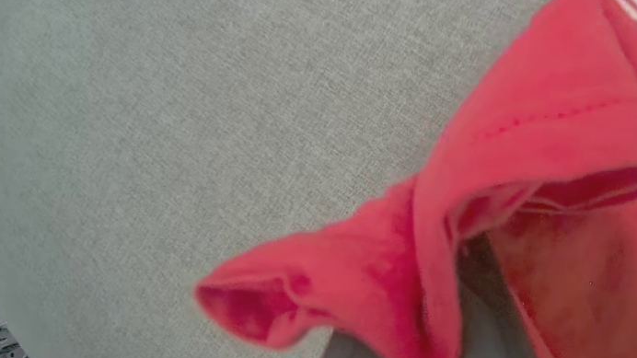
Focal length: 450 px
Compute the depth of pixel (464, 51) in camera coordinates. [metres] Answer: It's about 0.156 m away.
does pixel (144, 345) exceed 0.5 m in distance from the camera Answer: No
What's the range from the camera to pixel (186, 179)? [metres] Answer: About 0.205 m from the camera.
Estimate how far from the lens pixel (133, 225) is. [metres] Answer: Approximately 0.219 m.
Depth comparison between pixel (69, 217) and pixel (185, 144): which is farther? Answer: Pixel (69, 217) is more distant.
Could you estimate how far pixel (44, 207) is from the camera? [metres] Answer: Approximately 0.248 m.
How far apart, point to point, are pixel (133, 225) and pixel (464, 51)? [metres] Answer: Somewhere around 0.157 m.
